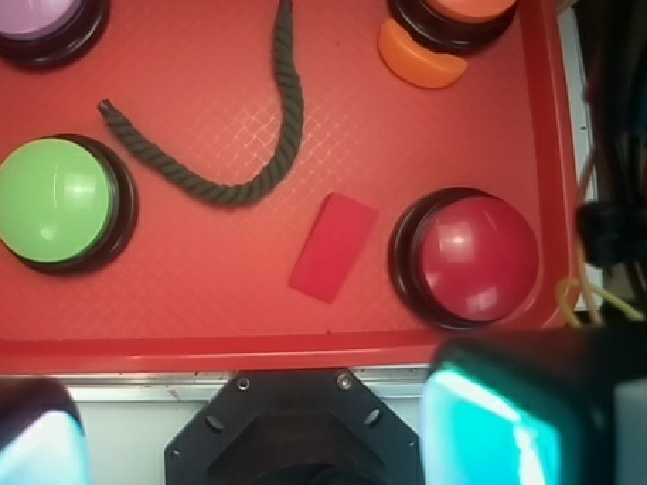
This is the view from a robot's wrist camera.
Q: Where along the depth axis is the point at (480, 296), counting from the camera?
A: approximately 26.8 cm
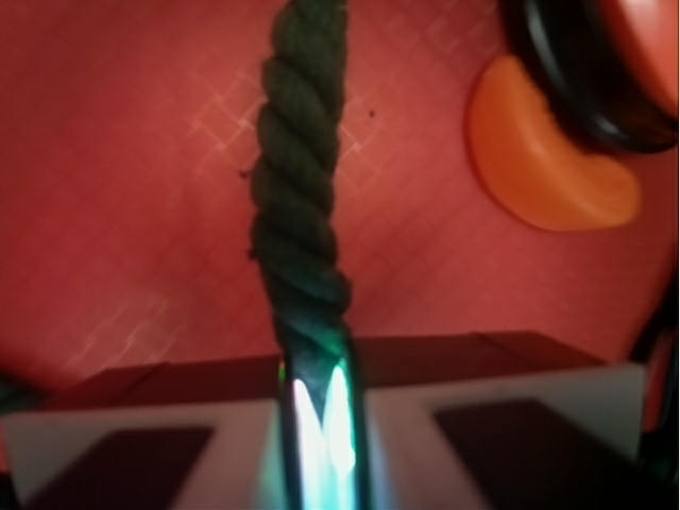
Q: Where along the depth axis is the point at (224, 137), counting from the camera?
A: approximately 8.3 cm
